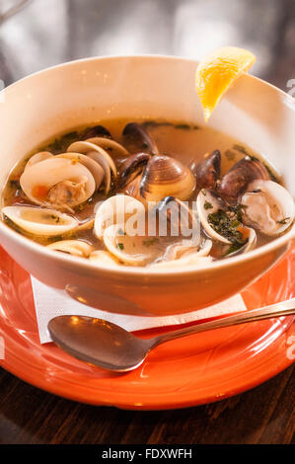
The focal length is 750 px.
1. Tell me the distance between the lemon wedge at (220, 74) and the white paper napkin at (129, 323). (Unit: inches) Number only.
7.2
2. Longest side of the open clam shell at (57, 183) — how long, in inches? Number only.
1.9
3. Order the open clam shell at (57, 183) and the white paper napkin by distance to the camera: which is closest?
white paper napkin
4. Width across the lemon wedge, please. (Unit: inches) Number only.
1.0
5. If I'm looking through this camera, how far away is the lemon wedge, in inches? Number only.
19.5
